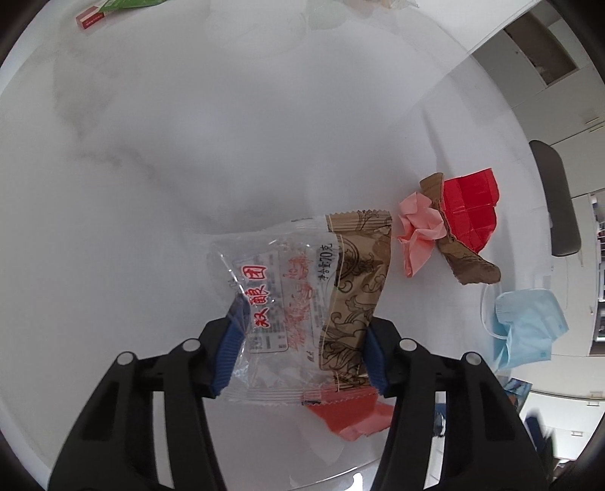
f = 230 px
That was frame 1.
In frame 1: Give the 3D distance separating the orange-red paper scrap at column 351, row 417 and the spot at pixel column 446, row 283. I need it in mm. 138 mm.
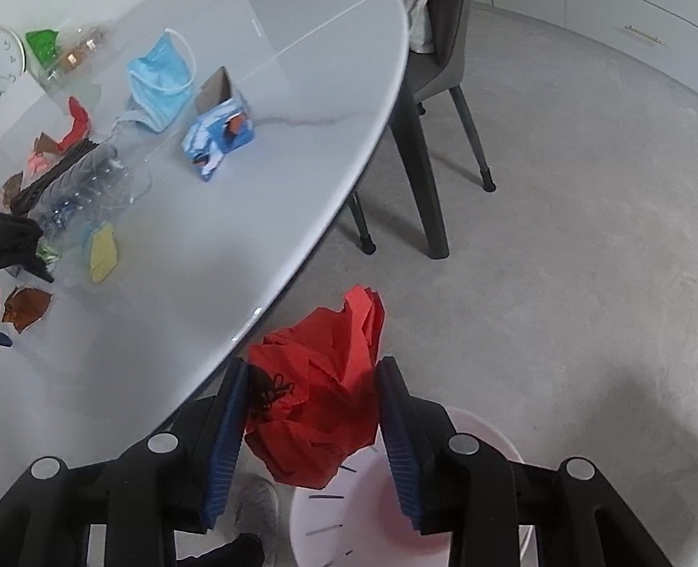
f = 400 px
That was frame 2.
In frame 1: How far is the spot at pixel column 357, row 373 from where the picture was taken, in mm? 91 mm.
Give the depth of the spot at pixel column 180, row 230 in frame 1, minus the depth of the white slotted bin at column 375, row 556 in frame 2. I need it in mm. -335 mm.
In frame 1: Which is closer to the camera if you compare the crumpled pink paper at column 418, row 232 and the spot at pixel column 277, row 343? The spot at pixel column 277, row 343.
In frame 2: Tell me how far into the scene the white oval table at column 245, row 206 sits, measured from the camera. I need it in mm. 285 mm.
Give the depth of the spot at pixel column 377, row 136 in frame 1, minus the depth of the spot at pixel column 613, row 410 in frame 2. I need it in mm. -600 mm.
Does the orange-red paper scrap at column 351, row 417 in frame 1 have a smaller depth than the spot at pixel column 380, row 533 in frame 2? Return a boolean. True
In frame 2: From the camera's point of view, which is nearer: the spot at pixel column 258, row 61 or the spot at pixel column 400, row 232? The spot at pixel column 258, row 61.
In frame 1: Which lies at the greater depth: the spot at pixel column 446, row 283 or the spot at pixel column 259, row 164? The spot at pixel column 446, row 283.
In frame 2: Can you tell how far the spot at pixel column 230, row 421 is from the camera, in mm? 89 mm.
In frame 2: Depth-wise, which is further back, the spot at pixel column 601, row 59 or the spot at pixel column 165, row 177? The spot at pixel column 601, row 59.
